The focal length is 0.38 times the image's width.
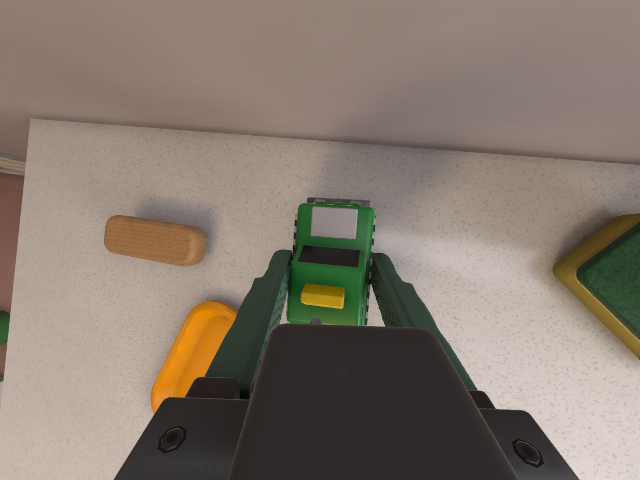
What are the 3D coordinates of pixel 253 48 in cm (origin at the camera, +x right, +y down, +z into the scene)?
(-3.2, -9.2, 12.4)

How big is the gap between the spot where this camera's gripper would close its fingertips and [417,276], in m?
0.091

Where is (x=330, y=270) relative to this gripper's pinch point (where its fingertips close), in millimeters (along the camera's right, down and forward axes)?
(-1, 2, -27)

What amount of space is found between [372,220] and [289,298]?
0.066 meters

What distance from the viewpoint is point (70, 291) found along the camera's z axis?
0.950ft

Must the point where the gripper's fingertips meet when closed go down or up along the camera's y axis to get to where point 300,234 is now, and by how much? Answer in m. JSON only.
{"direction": "up", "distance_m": 0.018}

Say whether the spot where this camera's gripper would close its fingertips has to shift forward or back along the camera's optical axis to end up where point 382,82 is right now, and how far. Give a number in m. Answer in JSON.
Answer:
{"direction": "back", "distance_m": 0.031}

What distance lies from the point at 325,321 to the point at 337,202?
72mm

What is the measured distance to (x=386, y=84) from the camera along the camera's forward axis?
138 millimetres

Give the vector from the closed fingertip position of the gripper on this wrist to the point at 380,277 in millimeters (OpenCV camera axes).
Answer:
(25, 5, -32)

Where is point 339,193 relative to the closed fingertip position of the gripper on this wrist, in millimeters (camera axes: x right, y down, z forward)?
(10, -56, 62)

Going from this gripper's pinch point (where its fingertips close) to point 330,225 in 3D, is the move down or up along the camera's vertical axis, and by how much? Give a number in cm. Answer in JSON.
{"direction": "up", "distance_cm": 2.4}

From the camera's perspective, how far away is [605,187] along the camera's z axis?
0.627 feet

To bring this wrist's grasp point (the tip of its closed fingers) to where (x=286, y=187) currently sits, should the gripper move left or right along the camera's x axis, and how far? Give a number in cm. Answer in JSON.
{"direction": "left", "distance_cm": 3.8}

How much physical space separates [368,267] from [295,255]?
0.144 feet

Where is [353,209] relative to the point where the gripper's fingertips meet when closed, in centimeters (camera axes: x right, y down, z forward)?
(1.3, -3.3, -1.3)

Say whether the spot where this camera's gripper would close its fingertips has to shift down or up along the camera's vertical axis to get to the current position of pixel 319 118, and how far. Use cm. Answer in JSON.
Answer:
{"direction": "up", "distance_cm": 10.4}

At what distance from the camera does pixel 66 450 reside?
29.2 cm

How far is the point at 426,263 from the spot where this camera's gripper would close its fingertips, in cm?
9.5

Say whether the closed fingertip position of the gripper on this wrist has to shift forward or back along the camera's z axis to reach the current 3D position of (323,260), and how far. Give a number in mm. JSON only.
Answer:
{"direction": "back", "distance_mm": 22}
